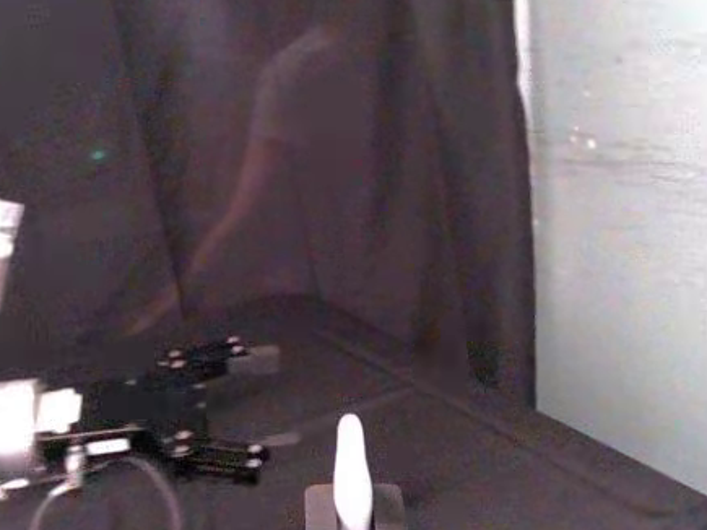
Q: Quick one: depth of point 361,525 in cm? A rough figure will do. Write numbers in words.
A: fifteen centimetres
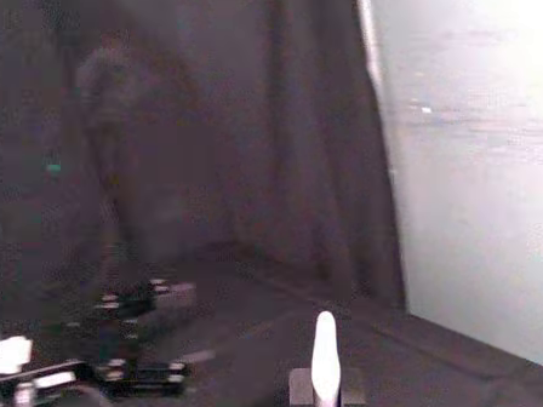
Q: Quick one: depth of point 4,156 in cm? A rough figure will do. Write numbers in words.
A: seventy-two centimetres
